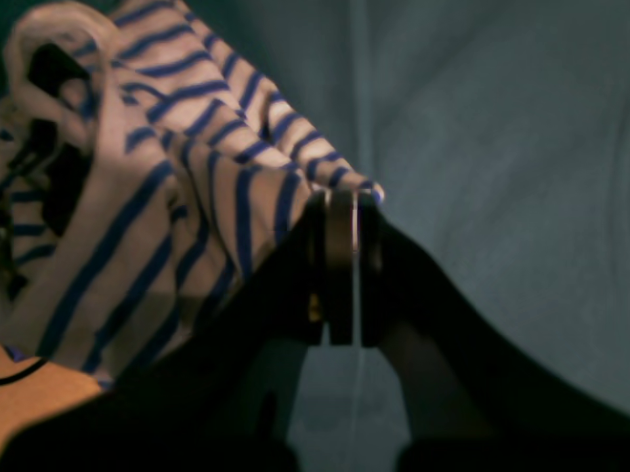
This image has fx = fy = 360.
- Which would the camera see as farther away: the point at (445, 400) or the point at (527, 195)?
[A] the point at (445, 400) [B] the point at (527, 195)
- B
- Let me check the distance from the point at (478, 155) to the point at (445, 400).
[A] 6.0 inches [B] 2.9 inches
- A
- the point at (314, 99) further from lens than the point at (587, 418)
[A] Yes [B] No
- A
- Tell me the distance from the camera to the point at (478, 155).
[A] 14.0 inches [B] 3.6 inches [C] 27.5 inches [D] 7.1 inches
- D
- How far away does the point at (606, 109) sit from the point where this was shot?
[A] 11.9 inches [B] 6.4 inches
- B
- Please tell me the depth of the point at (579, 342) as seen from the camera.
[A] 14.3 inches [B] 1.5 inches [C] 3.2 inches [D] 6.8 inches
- D
